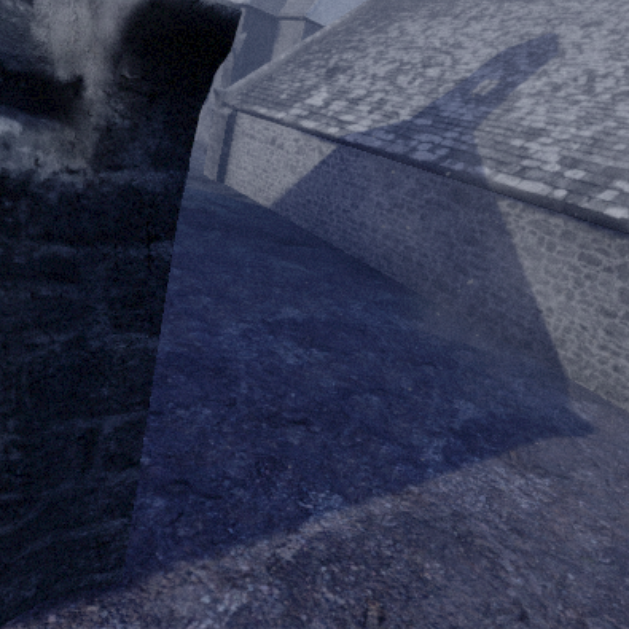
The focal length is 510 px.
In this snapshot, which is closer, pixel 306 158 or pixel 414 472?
pixel 414 472

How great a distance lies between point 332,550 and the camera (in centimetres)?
396

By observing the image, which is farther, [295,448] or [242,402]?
[242,402]

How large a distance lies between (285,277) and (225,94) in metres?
12.4

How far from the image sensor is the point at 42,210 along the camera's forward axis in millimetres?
2069

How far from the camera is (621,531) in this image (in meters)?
5.22

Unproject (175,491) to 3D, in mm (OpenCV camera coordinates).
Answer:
(-1130, 1451, 4125)

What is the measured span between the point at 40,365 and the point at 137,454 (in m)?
0.84

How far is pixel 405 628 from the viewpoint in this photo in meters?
3.46

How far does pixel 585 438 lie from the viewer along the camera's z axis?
7.11m

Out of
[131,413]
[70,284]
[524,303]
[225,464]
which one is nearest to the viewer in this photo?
[70,284]

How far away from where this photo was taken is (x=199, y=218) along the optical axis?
13506mm

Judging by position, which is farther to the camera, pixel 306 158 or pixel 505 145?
pixel 306 158

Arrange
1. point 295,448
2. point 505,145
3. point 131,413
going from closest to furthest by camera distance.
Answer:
point 131,413 < point 295,448 < point 505,145

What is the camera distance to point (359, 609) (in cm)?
351

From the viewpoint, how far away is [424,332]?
9665mm

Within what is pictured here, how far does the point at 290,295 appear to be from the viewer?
9596mm

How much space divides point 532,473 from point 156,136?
18.1 feet

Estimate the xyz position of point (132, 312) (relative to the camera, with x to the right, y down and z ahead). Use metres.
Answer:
(-0.88, 0.00, 2.50)

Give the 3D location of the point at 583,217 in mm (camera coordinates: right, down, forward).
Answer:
(4775, -1705, 9048)

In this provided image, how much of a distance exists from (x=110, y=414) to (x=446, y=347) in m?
7.36

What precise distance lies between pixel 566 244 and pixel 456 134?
4.32 metres

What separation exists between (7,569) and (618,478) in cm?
657
